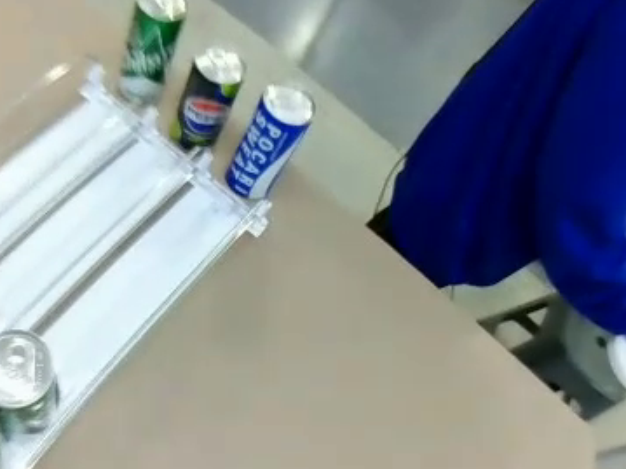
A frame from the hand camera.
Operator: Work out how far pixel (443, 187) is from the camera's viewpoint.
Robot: 34.7in or so.
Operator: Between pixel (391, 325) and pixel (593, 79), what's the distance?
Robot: It comes to 13.7in.
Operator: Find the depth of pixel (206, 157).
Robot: Close to 24.7in.
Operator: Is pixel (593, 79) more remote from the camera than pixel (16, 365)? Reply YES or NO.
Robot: YES
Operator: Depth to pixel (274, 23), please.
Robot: Roughly 84.8in.
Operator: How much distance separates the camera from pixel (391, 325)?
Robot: Looks like 25.8in.
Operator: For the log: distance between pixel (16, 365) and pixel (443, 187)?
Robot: About 25.7in apart.
